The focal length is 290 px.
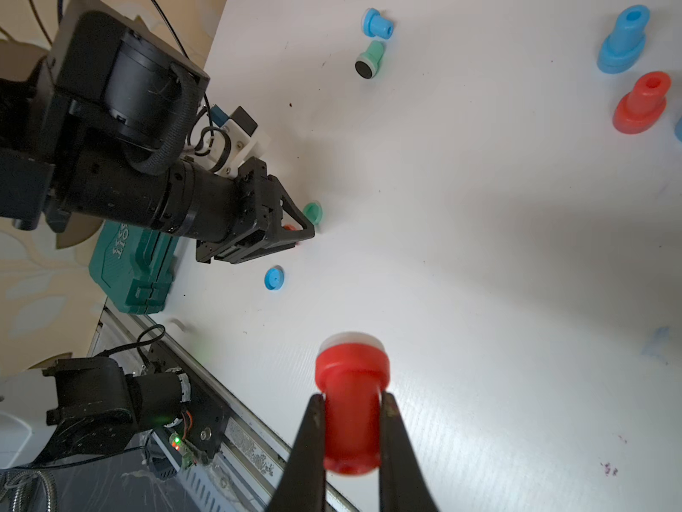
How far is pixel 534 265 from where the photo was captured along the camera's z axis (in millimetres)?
224

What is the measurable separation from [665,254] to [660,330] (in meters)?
0.049

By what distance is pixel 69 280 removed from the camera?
545 millimetres

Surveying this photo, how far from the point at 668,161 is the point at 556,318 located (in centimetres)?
12.8

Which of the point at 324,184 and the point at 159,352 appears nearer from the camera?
the point at 324,184

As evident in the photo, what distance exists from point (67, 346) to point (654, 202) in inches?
33.41

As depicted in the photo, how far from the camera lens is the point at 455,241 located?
259mm

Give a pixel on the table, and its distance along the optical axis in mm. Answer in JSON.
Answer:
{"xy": [512, 266], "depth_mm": 232}

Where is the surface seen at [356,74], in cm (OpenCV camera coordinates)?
(1.9, -21.0, 35.2)

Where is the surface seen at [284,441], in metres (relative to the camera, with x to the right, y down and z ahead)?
(-0.060, 0.189, 0.319)

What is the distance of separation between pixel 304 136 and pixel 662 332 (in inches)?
14.94

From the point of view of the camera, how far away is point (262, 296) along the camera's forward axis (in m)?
0.370

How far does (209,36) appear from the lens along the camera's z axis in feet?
1.997

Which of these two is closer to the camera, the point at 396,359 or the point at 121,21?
the point at 121,21

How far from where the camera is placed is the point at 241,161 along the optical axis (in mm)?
286

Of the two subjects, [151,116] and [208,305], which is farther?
[208,305]

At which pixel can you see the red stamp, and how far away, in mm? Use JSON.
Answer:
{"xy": [352, 376], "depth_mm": 91}

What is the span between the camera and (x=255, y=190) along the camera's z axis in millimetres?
260

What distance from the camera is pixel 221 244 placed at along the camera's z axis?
0.893 feet
